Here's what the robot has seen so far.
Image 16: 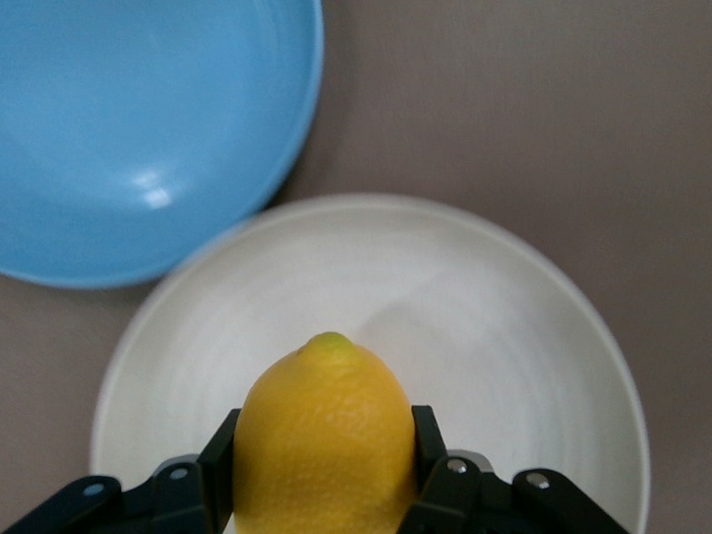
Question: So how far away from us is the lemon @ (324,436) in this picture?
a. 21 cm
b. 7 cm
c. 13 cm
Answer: c. 13 cm

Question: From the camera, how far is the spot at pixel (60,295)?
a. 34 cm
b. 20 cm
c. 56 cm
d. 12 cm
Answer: b. 20 cm

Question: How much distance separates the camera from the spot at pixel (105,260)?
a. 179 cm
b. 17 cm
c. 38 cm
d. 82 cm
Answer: b. 17 cm

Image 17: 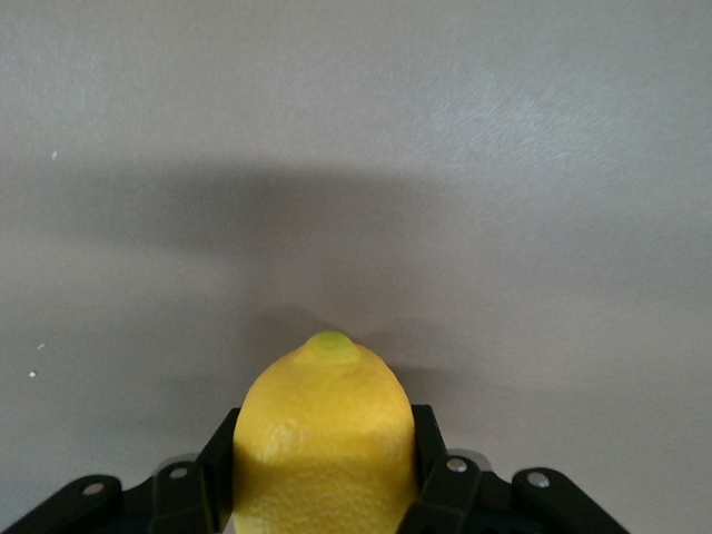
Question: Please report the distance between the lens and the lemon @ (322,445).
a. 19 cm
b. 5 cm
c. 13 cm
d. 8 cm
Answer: c. 13 cm

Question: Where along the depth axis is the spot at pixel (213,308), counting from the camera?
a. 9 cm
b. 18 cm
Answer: b. 18 cm

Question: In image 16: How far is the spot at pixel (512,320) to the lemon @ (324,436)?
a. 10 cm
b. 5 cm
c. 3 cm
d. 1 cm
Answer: a. 10 cm

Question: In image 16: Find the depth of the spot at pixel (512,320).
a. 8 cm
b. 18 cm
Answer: b. 18 cm

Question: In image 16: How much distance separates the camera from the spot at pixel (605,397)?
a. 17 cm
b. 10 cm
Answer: a. 17 cm

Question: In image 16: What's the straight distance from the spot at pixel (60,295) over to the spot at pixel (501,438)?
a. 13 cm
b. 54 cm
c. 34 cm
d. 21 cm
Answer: d. 21 cm

